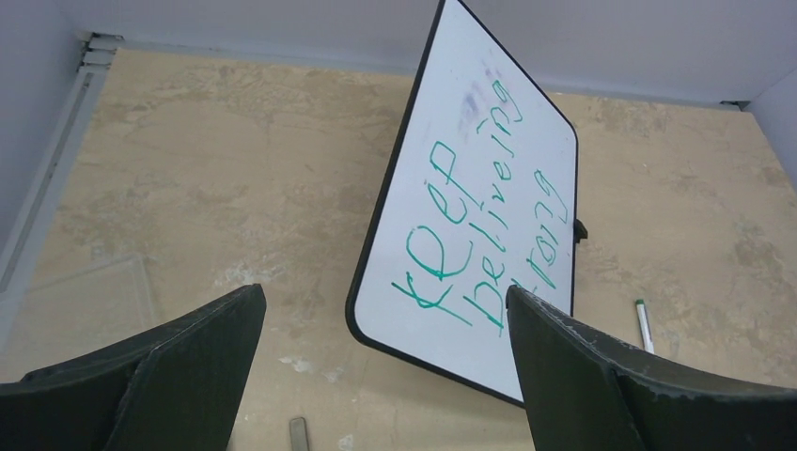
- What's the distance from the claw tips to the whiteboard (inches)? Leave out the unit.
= 13.1
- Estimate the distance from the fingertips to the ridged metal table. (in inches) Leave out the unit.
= not found
